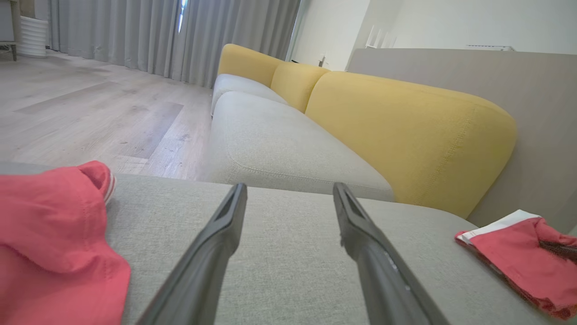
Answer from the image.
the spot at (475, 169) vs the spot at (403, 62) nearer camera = The spot at (475, 169).
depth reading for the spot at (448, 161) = 63.9 cm.
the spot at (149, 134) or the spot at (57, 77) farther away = The spot at (57, 77).
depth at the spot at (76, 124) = 109.9 cm.
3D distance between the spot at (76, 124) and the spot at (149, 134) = 33.8 cm.
